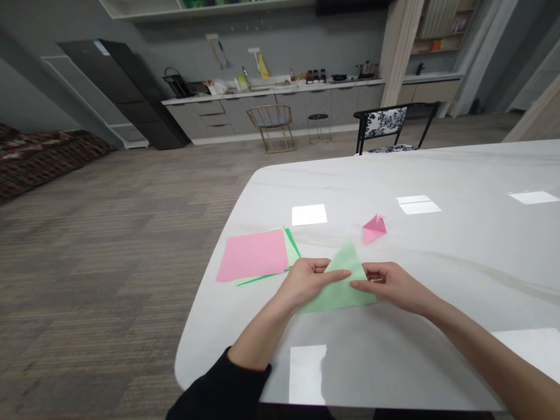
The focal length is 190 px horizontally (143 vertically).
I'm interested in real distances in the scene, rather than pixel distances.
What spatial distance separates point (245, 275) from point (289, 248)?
0.393 feet

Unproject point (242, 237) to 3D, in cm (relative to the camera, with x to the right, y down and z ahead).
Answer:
(-9.2, 9.6, 50.9)

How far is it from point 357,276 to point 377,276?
0.047 meters

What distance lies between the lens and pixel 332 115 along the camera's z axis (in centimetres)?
286.4

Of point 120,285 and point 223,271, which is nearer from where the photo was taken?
point 223,271

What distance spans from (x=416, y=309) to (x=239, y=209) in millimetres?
522

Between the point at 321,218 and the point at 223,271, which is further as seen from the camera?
the point at 321,218

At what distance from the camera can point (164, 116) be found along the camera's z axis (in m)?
3.197

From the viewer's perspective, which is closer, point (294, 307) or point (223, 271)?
point (294, 307)

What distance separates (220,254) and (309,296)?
283mm

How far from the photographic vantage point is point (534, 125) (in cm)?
142.5

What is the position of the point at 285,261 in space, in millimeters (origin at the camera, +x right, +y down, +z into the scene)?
(13, 154, 414)

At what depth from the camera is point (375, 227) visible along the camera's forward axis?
0.414 metres

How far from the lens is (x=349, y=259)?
290mm

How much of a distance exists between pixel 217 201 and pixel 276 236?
1521 mm

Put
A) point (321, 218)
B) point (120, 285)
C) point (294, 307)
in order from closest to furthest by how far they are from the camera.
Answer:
point (294, 307) → point (321, 218) → point (120, 285)

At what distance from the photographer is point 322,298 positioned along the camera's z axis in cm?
29.5

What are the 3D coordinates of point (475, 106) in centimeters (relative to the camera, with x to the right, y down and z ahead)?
(353.9, -251.1, 280.8)

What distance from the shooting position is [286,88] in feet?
9.115

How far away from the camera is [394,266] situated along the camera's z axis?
25.7 cm

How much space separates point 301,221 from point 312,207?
7.3 centimetres

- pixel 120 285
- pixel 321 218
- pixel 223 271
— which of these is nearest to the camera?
pixel 223 271

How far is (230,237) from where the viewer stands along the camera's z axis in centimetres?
51.8
